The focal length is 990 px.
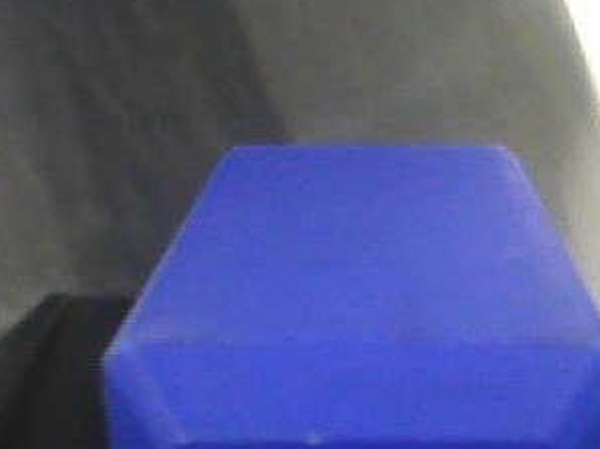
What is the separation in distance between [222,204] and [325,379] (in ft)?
0.133

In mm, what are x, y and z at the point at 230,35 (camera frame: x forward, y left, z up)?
(250, 17, 48)

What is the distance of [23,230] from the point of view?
239 mm

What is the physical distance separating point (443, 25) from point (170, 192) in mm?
83

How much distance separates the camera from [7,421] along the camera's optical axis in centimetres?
8.6

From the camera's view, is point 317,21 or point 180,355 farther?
point 317,21

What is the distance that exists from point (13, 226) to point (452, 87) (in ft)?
0.371

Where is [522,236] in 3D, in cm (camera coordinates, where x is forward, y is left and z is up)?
(9.9, -2.2, -0.1)

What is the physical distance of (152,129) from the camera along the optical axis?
0.800 feet

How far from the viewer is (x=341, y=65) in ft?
0.825

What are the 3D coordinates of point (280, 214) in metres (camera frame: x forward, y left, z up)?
(0.109, 0.002, 0.001)

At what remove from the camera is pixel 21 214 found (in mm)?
240

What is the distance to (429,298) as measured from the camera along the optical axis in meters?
0.087

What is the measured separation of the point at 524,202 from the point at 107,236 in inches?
5.87

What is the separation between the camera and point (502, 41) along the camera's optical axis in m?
0.257

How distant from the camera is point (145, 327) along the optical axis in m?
0.084

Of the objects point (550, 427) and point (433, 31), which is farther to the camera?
point (433, 31)

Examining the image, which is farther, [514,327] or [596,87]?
[596,87]

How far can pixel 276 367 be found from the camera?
0.258ft

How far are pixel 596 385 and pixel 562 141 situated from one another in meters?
0.186
